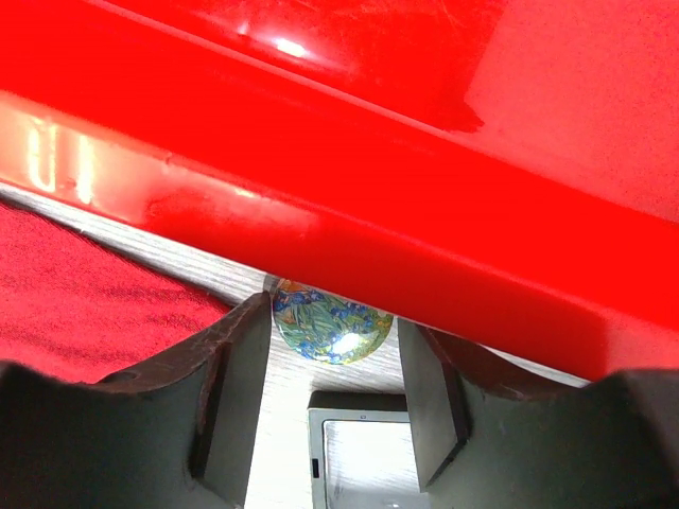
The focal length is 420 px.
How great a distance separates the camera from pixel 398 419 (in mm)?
168

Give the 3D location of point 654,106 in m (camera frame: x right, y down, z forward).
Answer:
(0.090, -0.042, 0.118)

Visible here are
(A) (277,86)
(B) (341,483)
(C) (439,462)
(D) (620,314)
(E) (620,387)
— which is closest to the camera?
(E) (620,387)

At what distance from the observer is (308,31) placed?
0.379ft

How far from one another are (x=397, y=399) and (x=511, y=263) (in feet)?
0.392

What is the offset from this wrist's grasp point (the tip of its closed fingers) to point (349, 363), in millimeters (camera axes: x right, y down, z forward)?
(6, 22, 1)

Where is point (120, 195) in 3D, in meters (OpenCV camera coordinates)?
(-0.031, -0.008, 0.058)

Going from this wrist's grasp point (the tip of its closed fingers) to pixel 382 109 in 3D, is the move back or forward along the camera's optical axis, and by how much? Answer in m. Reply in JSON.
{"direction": "back", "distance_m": 0.027}

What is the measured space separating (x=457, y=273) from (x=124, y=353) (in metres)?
0.154

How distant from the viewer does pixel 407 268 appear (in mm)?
60

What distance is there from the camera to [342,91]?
0.399 ft

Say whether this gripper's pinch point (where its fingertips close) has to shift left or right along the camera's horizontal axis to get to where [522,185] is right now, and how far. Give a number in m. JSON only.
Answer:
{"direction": "right", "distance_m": 0.051}

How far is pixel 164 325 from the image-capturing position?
159 millimetres

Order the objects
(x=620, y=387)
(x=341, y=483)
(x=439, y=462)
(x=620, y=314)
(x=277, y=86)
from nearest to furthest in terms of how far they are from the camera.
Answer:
(x=620, y=387) < (x=620, y=314) < (x=439, y=462) < (x=277, y=86) < (x=341, y=483)

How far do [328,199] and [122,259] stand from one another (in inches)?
4.64

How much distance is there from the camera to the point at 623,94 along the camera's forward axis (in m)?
0.117

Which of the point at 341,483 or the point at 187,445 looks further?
the point at 341,483

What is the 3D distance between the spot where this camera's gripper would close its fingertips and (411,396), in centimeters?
4.4

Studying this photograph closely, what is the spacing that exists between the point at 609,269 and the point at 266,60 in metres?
0.102

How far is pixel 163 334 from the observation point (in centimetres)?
16.0

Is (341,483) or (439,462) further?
(341,483)

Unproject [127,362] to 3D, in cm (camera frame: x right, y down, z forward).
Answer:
(-8.7, 4.4, 16.8)

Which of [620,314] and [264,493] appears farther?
[264,493]

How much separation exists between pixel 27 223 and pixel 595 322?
0.568 ft

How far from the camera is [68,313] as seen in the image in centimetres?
16.1

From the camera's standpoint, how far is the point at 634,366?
0.214 ft

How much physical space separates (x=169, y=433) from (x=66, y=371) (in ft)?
0.477
